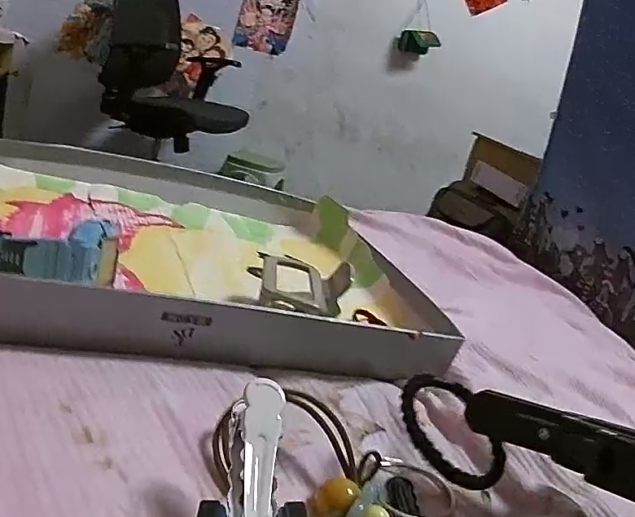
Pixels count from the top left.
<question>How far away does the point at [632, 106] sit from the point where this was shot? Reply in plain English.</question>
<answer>The point at [632, 106] sits about 1.19 metres away.</answer>
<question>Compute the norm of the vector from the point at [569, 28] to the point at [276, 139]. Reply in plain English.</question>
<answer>Approximately 2.17 metres.</answer>
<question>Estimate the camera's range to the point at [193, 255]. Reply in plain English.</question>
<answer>Its depth is about 0.34 metres.</answer>
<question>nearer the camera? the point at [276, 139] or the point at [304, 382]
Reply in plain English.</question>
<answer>The point at [304, 382] is nearer.</answer>
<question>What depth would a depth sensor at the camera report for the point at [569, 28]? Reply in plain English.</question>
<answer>That's 2.79 metres.</answer>
